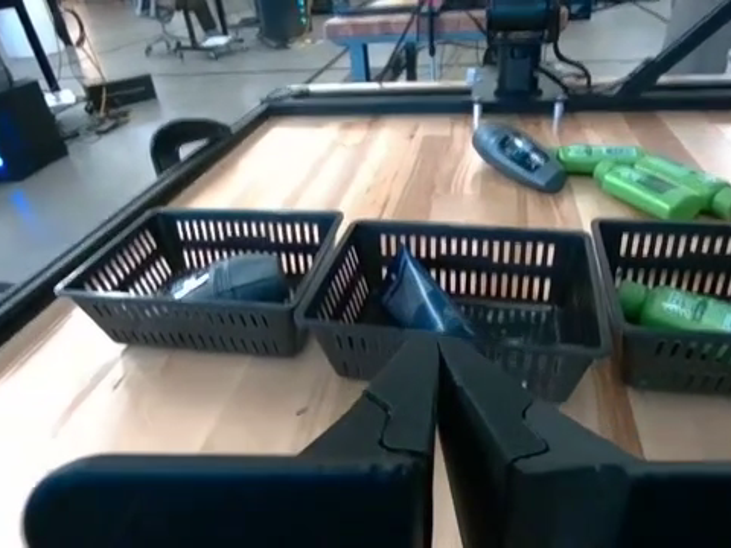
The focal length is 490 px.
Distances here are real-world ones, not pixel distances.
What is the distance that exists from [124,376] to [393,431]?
30.4 centimetres

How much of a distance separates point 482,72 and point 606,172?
41.6 centimetres

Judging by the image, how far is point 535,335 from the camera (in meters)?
0.311

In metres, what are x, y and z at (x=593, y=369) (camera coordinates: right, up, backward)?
(0.134, -0.056, -0.281)

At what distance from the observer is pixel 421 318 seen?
0.299m

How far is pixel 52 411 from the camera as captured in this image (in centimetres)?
30.1

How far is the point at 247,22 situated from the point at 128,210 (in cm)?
660.0

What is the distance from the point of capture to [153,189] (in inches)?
20.99

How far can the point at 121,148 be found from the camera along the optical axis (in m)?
3.840

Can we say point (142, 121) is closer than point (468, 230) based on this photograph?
No

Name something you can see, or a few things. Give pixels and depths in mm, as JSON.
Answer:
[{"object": "black baskets", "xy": [206, 280], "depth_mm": 328}]

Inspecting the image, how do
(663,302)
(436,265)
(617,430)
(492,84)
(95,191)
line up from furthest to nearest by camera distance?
(95,191), (492,84), (436,265), (663,302), (617,430)

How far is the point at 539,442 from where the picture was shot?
2.37 inches

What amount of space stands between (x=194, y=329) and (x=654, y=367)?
265 mm

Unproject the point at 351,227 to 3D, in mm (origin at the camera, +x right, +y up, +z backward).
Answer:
(-10, 32, -343)

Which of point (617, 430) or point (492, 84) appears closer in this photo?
point (617, 430)

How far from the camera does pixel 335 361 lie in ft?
0.927

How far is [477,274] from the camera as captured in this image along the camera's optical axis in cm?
33.6
